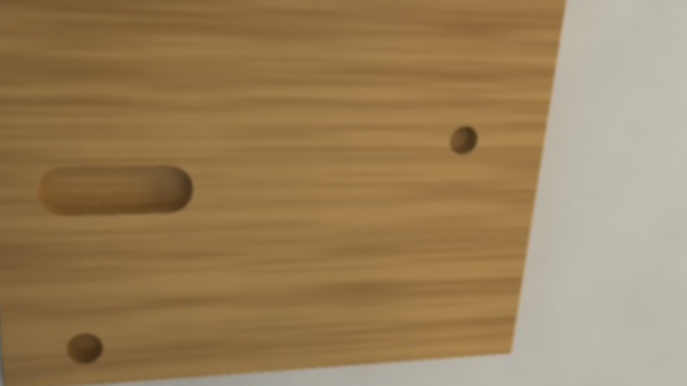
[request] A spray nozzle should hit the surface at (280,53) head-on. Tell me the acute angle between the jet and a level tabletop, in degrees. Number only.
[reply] 90
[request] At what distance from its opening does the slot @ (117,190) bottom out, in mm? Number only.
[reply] 8
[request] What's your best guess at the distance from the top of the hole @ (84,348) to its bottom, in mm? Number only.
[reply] 8
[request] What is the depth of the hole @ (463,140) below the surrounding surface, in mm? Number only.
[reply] 7
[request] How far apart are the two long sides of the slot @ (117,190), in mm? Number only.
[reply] 14
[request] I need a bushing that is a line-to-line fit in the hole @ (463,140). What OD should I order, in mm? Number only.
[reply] 9
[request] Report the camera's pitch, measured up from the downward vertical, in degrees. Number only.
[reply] 25
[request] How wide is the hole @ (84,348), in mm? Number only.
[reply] 10
